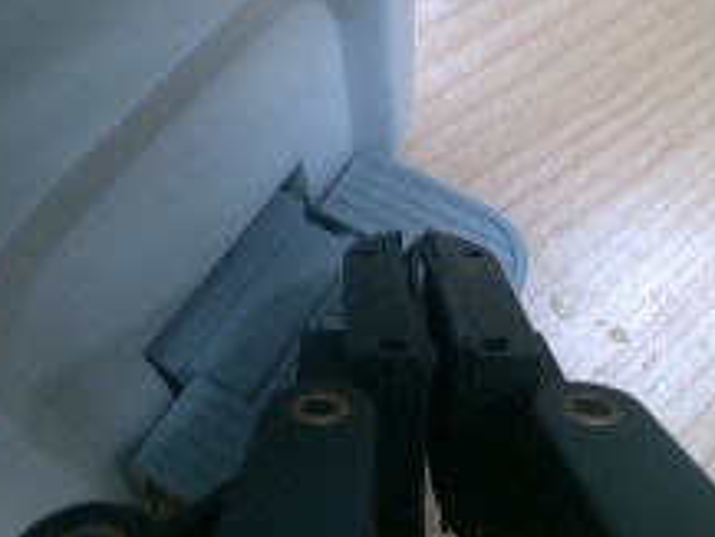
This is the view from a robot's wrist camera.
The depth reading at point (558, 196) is 14.6 cm.
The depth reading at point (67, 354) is 8.7 cm.
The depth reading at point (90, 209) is 7.7 cm.
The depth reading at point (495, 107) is 16.1 cm.
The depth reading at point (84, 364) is 9.1 cm.
